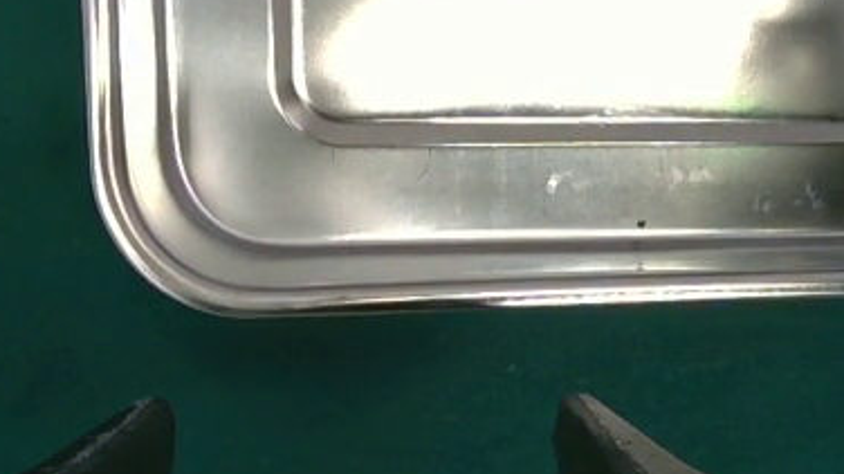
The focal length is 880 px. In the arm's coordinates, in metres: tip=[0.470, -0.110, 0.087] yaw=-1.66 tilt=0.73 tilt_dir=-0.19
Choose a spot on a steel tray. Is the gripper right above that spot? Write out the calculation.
Steel tray: at (551, 10)
Going straight down, the gripper lands at: (350, 330)
Error right in the picture ~ 0.048 m
Error up in the picture ~ 0.078 m
Picture right, in the arm's axes = (cos(yaw), sin(yaw)) = (cos(-1.66), sin(-1.66)) = (-0.089, -0.996)
Picture up, in the arm's axes = (-sin(yaw), cos(yaw)) = (0.996, -0.089)
Move = error right * picture right + error up * picture up = 0.048 * (-0.089, -0.996) + 0.078 * (0.996, -0.089) = (0.073, -0.055) m
Target = tip + move = (0.470, -0.110) + (0.073, -0.055) = (0.543, -0.165) m
Length of the move = sqrt(0.073**2 + (-0.055)**2) = 0.091 m
Lined up (within 0.02 m)? 0.091 >= 0.02, so no
